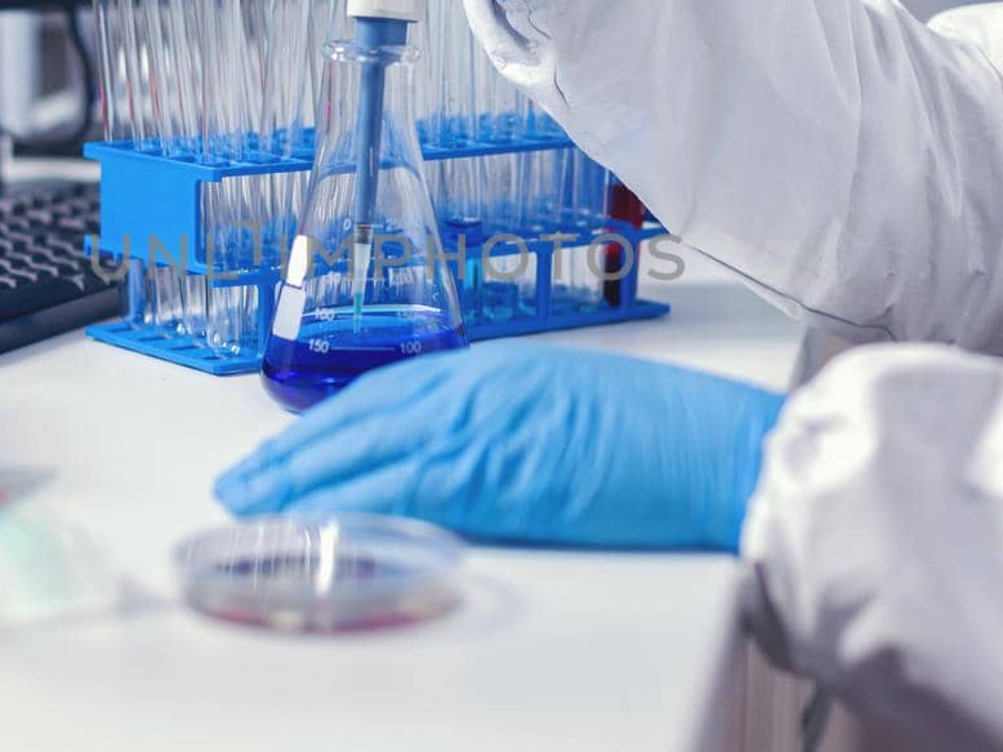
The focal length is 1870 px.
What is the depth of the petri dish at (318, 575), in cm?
66.6
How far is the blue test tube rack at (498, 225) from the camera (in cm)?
107.3
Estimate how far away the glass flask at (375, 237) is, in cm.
93.8
